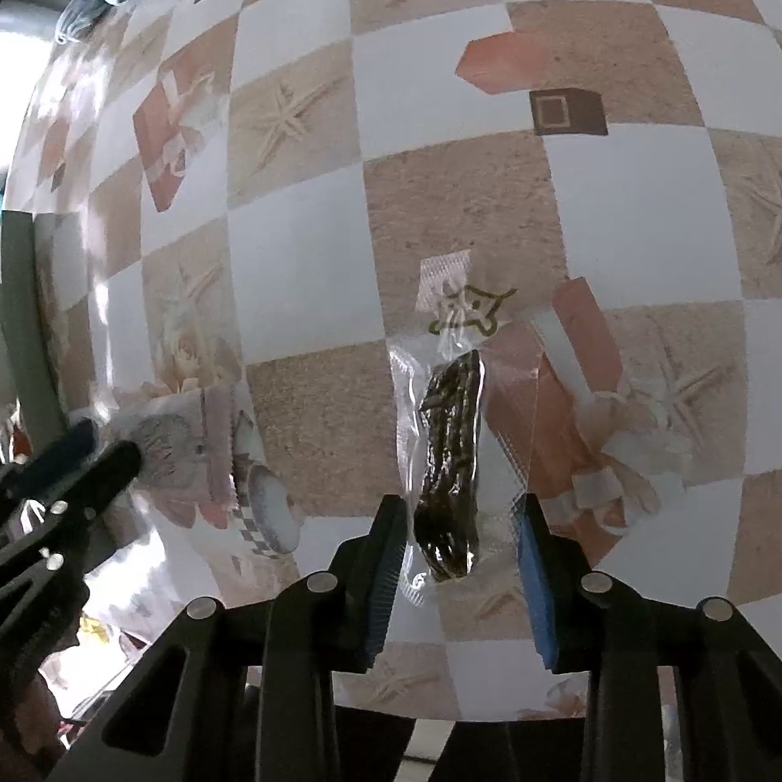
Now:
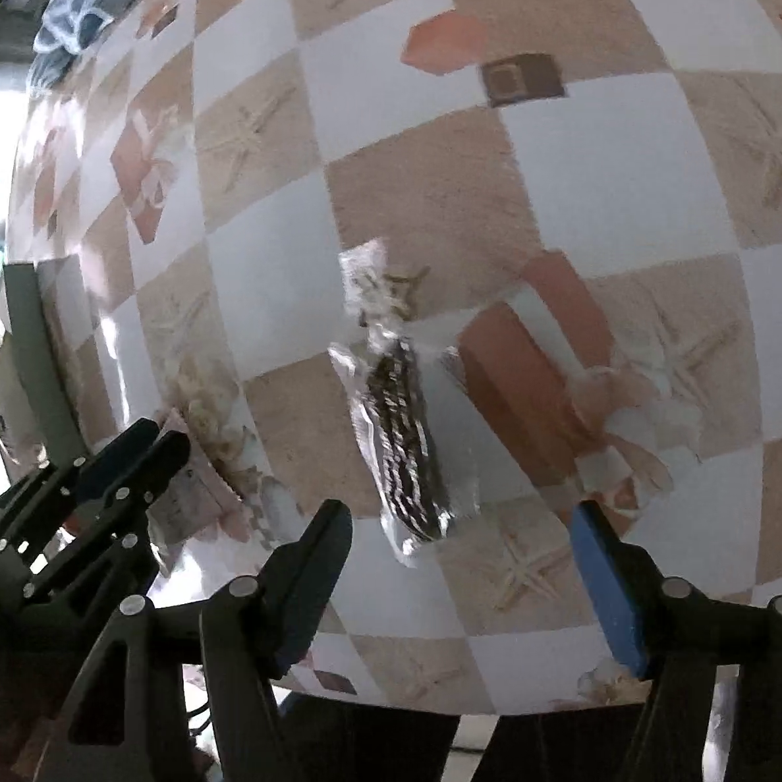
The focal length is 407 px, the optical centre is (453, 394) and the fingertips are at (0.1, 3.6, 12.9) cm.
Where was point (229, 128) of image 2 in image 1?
[267, 107]
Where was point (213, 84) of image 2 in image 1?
[256, 60]
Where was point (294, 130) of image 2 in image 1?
[336, 120]
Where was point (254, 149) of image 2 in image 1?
[292, 133]
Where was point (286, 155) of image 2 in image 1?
[325, 144]
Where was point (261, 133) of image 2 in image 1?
[302, 118]
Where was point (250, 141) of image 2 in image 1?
[288, 124]
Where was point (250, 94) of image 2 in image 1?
[294, 77]
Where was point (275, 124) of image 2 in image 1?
[317, 112]
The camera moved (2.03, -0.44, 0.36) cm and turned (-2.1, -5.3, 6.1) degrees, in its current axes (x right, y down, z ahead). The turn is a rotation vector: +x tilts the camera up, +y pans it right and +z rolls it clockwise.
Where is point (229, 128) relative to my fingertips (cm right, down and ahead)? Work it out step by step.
In image 1: (267, 107)
Lens distortion: too large to triangulate
Depth ≈ 15.6 cm
Right of the camera ≈ -11.9 cm
Down from the camera ≈ -14.1 cm
From the fingertips = (right, down, depth) - fingertips = (-11.9, -14.1, 15.6) - (0.1, 3.6, 12.9) = (-12.0, -17.7, 2.7) cm
Between the fingers? no
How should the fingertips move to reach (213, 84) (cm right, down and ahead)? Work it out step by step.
In image 1: (256, 60)
Lens distortion: too large to triangulate
Depth ≈ 15.2 cm
Right of the camera ≈ -14.0 cm
Down from the camera ≈ -18.1 cm
From the fingertips = (right, down, depth) - fingertips = (-14.0, -18.1, 15.2) - (0.1, 3.6, 12.9) = (-14.1, -21.7, 2.3) cm
Between the fingers? no
